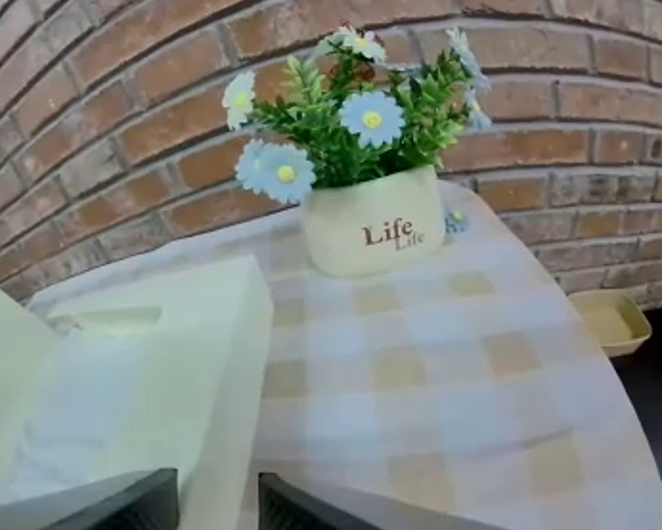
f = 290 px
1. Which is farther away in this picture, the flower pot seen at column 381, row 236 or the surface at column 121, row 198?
The surface at column 121, row 198
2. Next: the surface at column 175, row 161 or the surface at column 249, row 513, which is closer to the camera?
The surface at column 249, row 513
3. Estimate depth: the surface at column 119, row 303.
19 cm
